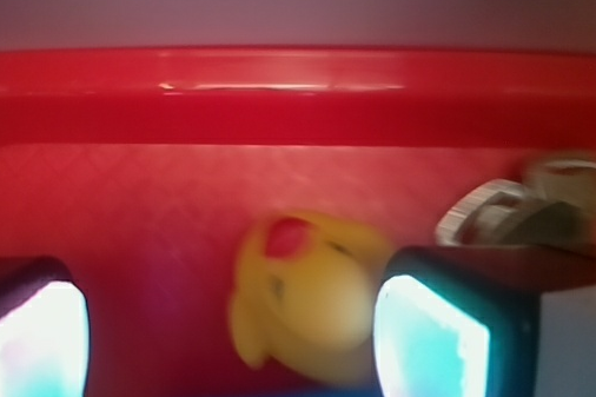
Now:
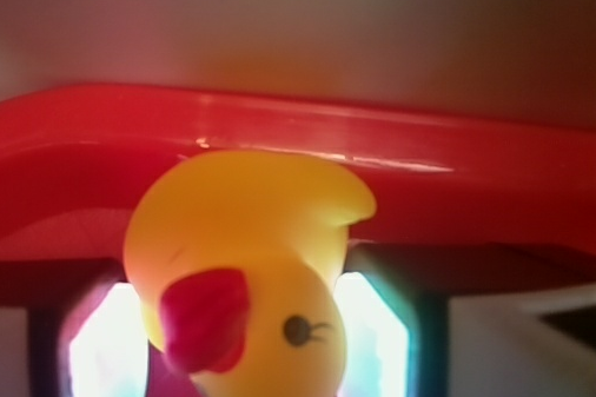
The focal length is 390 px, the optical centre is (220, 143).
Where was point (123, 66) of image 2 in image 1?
[18, 34]
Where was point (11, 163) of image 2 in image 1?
out of view
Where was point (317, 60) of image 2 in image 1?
[148, 16]
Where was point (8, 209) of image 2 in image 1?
out of view
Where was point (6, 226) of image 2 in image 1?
out of view
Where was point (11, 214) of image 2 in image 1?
out of view
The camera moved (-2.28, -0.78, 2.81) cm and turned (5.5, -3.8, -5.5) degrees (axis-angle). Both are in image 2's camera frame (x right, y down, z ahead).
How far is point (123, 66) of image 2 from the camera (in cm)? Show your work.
In image 1: (18, 34)
Lens distortion: small
With the camera's turn undone = (18, 34) rotated by (-5.5, 3.8, 5.5) degrees = (63, 60)
Shift in x = 63 − 123 = -60 px
Pixels from centre = 63 − 220 = -157 px
Depth = (focal length × move right − pixels from centre × move ahead) / shift = (390 × (-2.28) − (-157) × 2.81) / (-60) = (-889.2 − (-441.17)) / (-60) = -448.03 / (-60) = 7.5 cm
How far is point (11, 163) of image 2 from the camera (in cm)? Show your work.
In image 1: out of view, so can't triangulate
Estimated depth ≈ 6.8 cm
